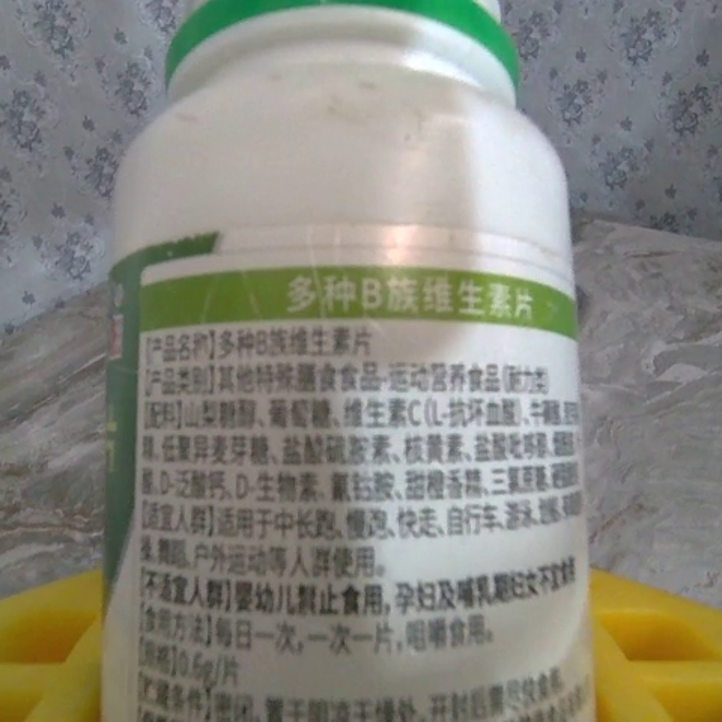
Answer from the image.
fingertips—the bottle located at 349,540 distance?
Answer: 5.5 cm.
